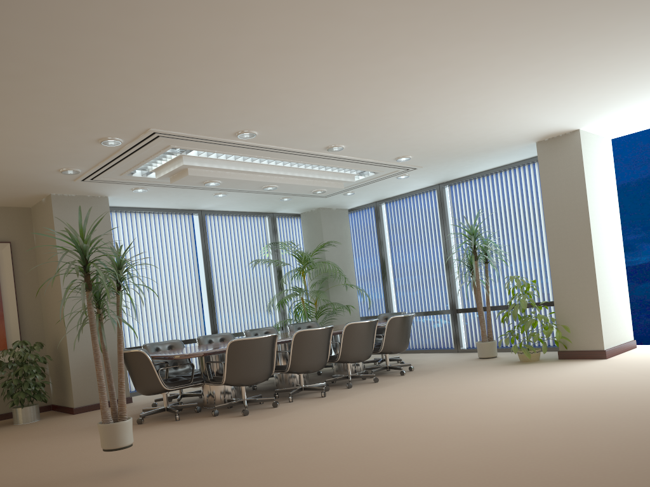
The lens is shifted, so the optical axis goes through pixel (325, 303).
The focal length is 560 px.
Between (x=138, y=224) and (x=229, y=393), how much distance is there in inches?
152

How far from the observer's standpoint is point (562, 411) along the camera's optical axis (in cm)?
470

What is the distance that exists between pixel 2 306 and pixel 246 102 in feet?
16.9

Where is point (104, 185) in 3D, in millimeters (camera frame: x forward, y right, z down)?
(7540, -2971, -1585)

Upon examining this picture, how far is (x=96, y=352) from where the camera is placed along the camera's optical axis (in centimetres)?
421

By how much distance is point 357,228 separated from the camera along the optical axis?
11.7 meters

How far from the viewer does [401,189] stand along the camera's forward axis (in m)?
10.2

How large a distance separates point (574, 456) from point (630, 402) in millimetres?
1651

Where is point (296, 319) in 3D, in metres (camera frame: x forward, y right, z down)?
(10.49, -0.54, 0.32)

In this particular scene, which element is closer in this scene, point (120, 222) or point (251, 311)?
point (120, 222)

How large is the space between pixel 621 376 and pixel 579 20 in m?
3.64

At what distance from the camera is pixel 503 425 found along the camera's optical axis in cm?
446

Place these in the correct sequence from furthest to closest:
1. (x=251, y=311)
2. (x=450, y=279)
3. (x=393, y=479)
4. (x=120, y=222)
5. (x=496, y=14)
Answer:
1. (x=251, y=311)
2. (x=450, y=279)
3. (x=120, y=222)
4. (x=496, y=14)
5. (x=393, y=479)

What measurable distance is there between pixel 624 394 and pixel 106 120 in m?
5.39

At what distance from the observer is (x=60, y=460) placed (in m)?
4.95

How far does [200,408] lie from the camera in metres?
6.71

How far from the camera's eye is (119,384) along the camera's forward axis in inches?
170

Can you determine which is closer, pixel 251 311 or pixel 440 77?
pixel 440 77

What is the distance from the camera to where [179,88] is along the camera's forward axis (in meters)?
4.66

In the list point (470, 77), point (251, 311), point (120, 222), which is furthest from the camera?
point (251, 311)

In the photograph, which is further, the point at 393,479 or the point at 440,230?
the point at 440,230

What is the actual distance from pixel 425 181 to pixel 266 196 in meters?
2.76

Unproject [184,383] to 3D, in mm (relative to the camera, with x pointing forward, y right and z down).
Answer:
(6450, -1620, 927)
